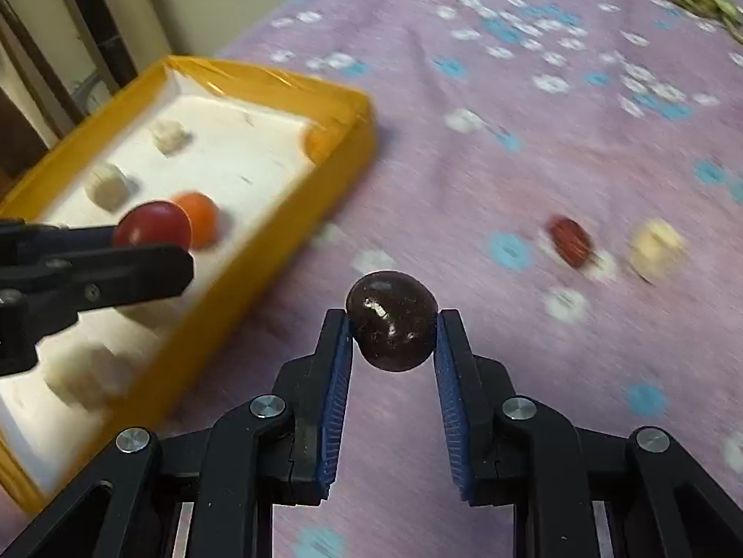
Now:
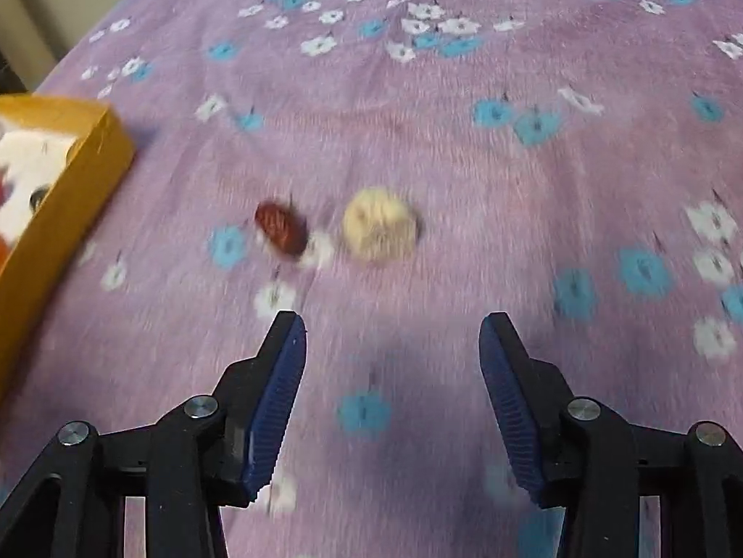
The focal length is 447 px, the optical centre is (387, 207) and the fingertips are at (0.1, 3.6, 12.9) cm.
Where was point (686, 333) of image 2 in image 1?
out of view
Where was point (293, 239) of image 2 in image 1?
[586, 253]
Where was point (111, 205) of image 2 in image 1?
[355, 194]
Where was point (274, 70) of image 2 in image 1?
[515, 98]
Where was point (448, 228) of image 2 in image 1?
[693, 260]
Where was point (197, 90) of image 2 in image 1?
[435, 99]
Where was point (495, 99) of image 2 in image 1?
[711, 163]
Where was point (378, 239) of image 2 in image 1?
[662, 261]
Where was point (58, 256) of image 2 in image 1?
[299, 234]
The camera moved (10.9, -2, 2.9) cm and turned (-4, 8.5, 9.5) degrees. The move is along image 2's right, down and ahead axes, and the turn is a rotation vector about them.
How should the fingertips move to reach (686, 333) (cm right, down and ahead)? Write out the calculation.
Match in image 1: out of view, so can't triangulate
Depth ≈ 14.4 cm
Right of the camera ≈ 11.9 cm
Down from the camera ≈ 5.0 cm
Offset = (right, down, depth) − fingertips = (11.9, 5.0, 14.4) − (0.1, 3.6, 12.9) = (11.8, 1.4, 1.5) cm
Is that point where the fingertips would close? no
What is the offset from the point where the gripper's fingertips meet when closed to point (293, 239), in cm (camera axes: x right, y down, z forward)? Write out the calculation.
Match in image 1: (586, 253)
Lens distortion: too large to triangulate
Depth ≈ 18.9 cm
Right of the camera = (x − centre x) × depth ÷ focal length = (293 − 387) × 18.9 ÷ 447 = -4.0 cm
Down from the camera = (y − centre y) × depth ÷ focal length = (239 − 207) × 18.9 ÷ 447 = 1.4 cm
Offset = (right, down, depth) − fingertips = (-4.0, 1.4, 18.9) − (0.1, 3.6, 12.9) = (-4.1, -2.2, 6.0) cm
Is that point where the fingertips would close? no
